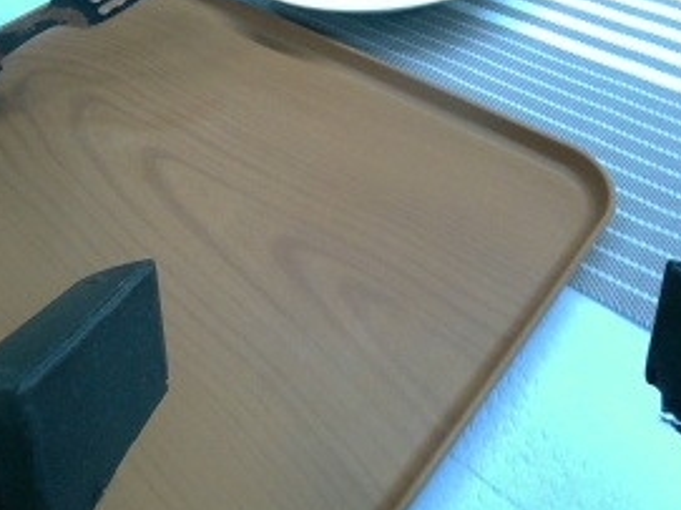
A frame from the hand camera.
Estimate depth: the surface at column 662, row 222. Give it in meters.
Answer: 0.241 m.
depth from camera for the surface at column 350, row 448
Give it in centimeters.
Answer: 19.2 cm.
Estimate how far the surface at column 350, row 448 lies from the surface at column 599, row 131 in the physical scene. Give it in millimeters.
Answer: 203 mm.
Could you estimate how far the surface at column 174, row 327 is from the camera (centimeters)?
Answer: 22.7 cm.
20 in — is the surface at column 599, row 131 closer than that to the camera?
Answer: Yes.
